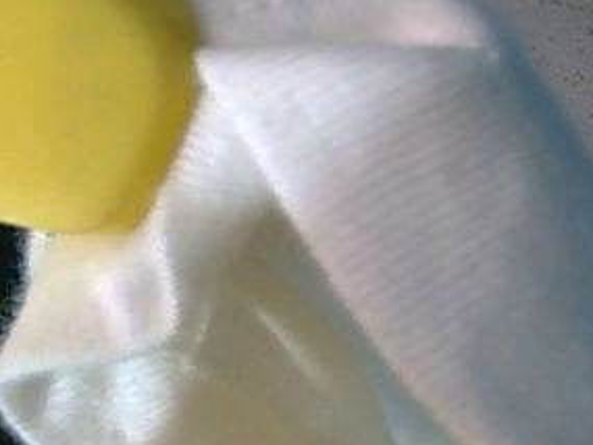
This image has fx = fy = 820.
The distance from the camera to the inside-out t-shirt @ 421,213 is 4.5 centimetres.
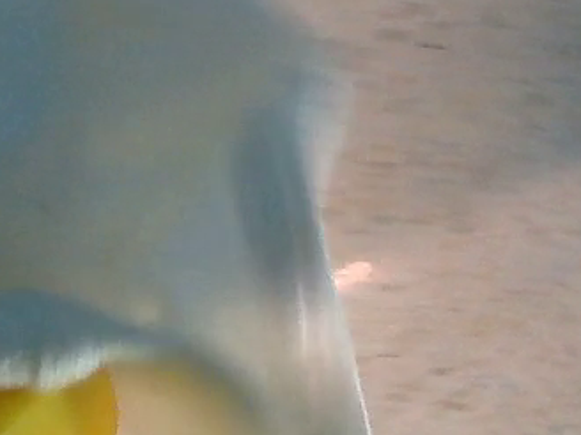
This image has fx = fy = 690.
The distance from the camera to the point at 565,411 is 23.7 centimetres.
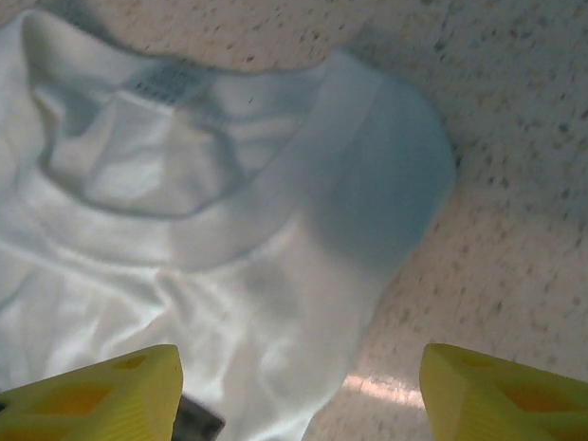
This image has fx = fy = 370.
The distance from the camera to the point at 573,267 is 12.7 centimetres.
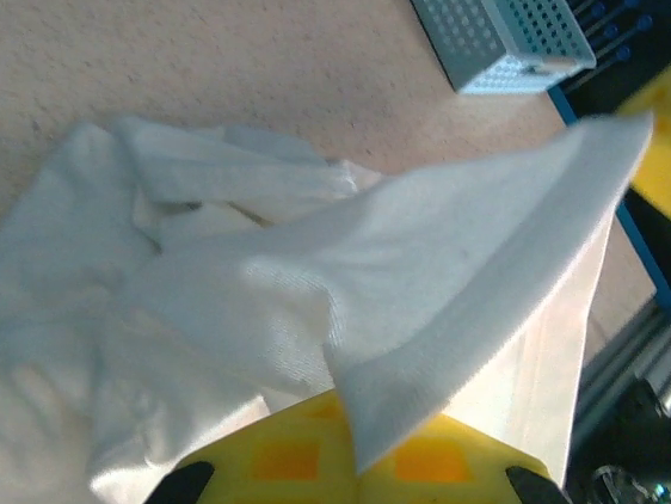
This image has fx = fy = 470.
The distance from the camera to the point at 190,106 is 35.3 centimetres.
